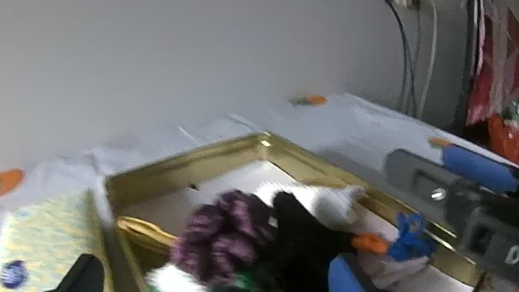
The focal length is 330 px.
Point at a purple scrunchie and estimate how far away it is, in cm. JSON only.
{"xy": [224, 238], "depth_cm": 17.6}
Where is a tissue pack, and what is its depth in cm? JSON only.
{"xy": [44, 249], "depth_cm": 22.0}
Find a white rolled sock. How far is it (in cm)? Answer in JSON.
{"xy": [336, 198], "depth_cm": 24.9}
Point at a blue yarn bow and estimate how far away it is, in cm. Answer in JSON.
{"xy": [410, 233], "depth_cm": 20.3}
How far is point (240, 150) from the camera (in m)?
0.385
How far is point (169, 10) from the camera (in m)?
0.503
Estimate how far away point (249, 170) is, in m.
0.386
